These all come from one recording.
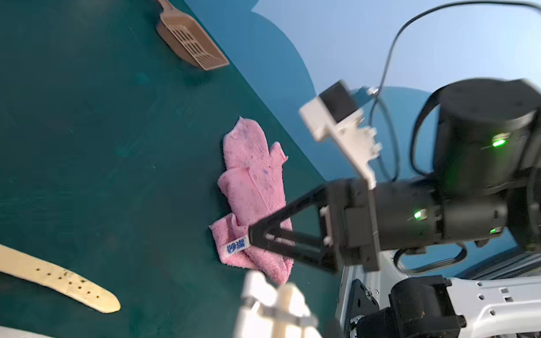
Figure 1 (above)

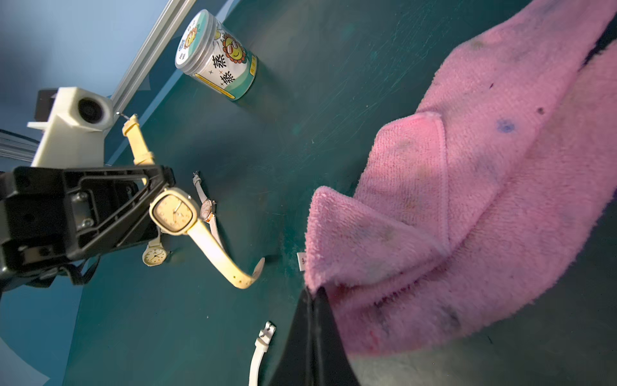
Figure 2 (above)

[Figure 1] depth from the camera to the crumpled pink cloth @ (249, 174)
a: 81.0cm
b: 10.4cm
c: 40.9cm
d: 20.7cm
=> c
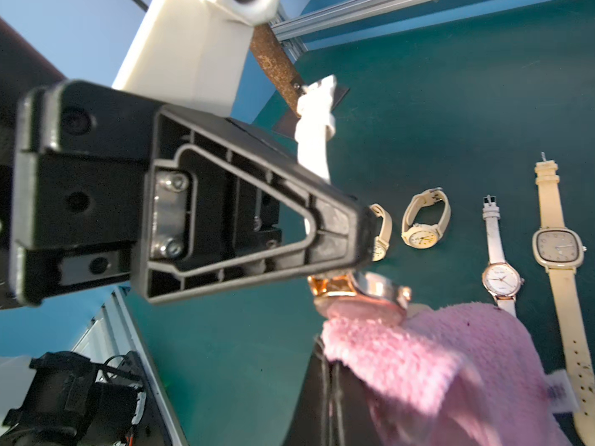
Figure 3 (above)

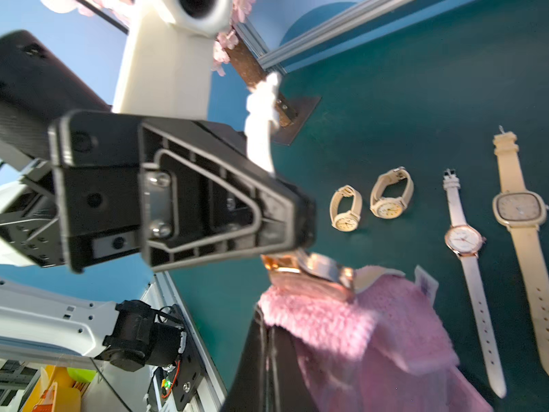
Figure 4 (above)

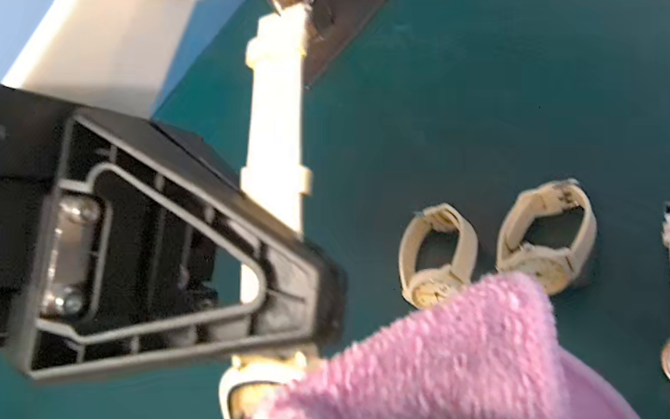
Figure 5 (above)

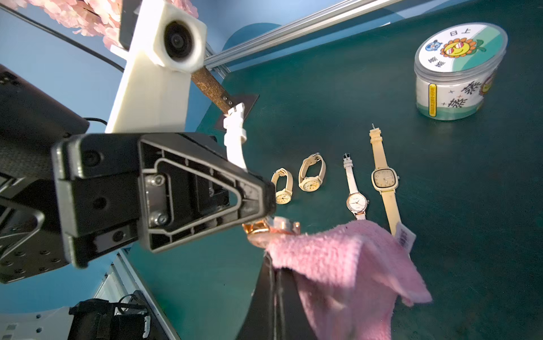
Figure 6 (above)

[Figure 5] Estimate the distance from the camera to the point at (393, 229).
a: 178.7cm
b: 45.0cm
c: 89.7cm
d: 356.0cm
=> b
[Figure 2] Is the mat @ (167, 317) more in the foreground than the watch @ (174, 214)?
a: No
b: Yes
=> a
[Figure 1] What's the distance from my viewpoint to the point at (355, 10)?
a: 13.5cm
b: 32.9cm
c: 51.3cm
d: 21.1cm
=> c
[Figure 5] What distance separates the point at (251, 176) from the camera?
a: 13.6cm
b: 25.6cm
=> a
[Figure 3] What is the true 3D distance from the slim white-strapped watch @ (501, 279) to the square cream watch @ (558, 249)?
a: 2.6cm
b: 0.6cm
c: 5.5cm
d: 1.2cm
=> c
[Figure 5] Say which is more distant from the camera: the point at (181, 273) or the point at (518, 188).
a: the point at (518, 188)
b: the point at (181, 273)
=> a
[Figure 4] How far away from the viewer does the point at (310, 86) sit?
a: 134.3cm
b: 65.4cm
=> b
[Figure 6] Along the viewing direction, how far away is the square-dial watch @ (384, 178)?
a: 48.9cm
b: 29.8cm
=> b
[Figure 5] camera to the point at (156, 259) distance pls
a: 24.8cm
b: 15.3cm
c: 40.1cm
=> b
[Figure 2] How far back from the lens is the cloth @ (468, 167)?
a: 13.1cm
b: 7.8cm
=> a
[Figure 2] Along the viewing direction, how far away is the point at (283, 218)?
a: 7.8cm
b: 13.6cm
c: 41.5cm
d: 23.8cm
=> d
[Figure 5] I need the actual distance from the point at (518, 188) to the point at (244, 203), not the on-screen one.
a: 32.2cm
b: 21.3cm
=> a
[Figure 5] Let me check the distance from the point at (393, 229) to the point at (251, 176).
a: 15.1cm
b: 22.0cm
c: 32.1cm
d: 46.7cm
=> c
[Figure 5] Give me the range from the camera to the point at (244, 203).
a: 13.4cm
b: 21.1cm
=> a
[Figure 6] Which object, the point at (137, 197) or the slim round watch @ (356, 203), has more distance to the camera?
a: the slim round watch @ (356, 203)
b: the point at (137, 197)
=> a
